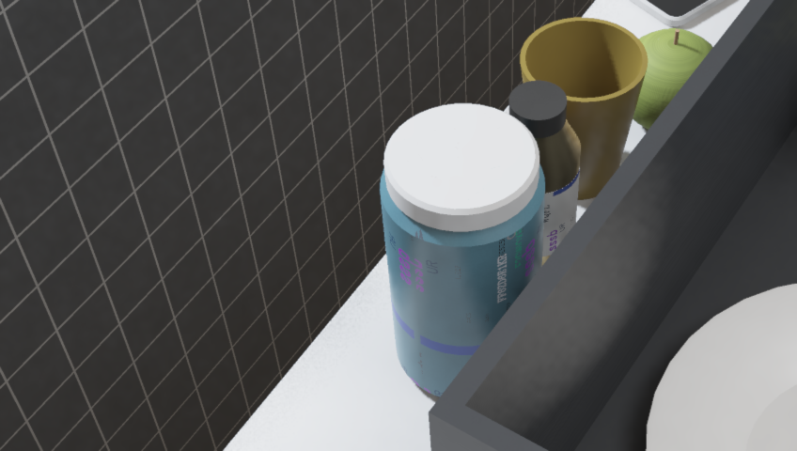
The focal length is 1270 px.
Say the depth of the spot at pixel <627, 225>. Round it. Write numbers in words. fifty-six centimetres
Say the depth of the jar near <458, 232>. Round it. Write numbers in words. fifty-seven centimetres
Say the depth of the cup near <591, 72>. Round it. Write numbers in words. seventy-six centimetres
